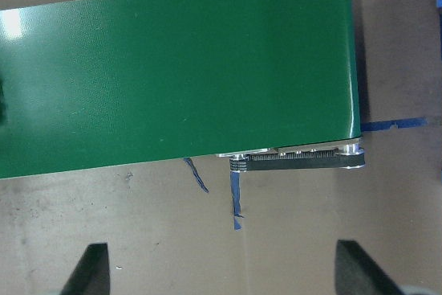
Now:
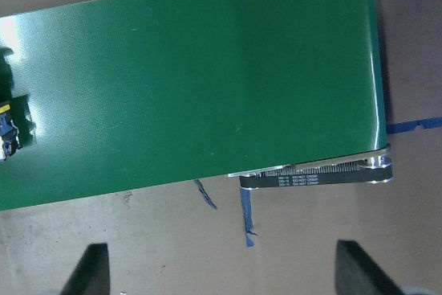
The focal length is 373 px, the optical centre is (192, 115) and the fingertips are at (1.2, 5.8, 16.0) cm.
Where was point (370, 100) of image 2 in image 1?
[346, 95]
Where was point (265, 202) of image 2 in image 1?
[252, 187]
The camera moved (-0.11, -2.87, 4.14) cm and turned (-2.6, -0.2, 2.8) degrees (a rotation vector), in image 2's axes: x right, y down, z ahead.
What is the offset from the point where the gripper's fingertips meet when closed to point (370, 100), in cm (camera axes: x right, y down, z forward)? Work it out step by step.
In image 1: (346, 95)
Lens distortion: small
Corrected for the turn = (346, 95) rotated by (2.6, 0.2, -2.8) degrees = (347, 70)
Parallax in y = 70 - 100 = -30 px
Pixels from centre = 70 - 115 = -45 px
Depth = (focal length · move down - pixels from centre · move ahead) / parallax = (373 · (-2.87) - (-45) · 4.14) / (-30) = (-1070.51 - (-186.3)) / (-30) = -884.21 / (-30) = 29.5 cm
Right of the camera = (x - centre x) · depth / focal length = (370 - 192) · 29.5 / 373 = 14.1 cm
Down from the camera = (y - centre y) · depth / focal length = (100 - 115) · 29.5 / 373 = -1.2 cm
Offset = (right, down, depth) - fingertips = (14.1, -1.2, 29.5) - (1.2, 5.8, 16.0) = (12.9, -7.0, 13.5) cm
Would the fingertips close on that exact spot? no
